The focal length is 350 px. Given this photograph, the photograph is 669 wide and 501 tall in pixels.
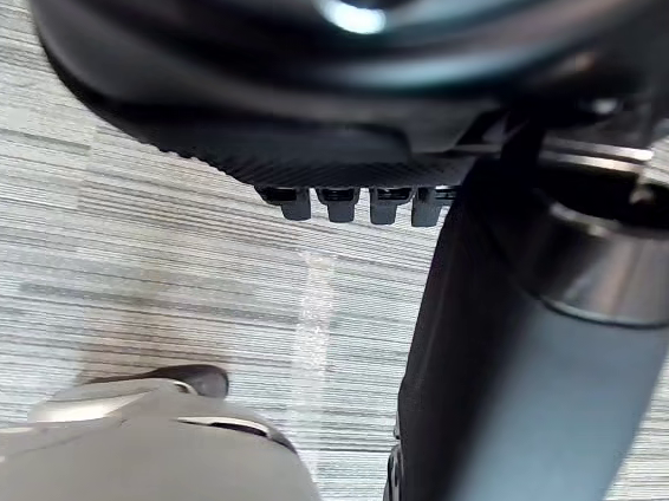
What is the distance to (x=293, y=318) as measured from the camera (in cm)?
53.0

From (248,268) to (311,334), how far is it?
135 millimetres

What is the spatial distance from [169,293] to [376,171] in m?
0.499

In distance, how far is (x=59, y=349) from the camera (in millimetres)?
470

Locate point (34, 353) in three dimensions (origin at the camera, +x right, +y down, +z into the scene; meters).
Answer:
(-0.373, 0.130, 0.465)

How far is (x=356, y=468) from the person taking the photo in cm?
52.6

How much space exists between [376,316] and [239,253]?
23.0 cm

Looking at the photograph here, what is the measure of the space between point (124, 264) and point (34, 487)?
0.396m

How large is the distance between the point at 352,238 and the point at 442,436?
0.514 metres

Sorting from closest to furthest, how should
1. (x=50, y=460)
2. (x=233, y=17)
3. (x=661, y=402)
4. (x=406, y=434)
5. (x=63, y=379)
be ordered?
(x=233, y=17), (x=406, y=434), (x=50, y=460), (x=63, y=379), (x=661, y=402)

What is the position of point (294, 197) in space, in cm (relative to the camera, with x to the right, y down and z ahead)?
(-1.4, -1.8, 12.5)

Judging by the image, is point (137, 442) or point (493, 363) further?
point (137, 442)

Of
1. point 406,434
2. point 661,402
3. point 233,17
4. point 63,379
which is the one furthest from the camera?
point 661,402

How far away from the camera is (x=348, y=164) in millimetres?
61

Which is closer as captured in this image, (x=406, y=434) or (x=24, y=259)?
(x=406, y=434)

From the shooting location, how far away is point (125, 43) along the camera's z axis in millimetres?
45

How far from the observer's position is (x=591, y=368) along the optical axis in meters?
0.039

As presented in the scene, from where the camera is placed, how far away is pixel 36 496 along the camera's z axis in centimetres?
13.5

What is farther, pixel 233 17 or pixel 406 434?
pixel 406 434

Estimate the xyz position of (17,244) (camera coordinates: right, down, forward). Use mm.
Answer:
(-397, -8, 473)

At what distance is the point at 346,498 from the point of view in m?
0.518

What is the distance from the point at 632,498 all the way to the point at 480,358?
3.076 ft

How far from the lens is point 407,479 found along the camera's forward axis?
6.0 centimetres
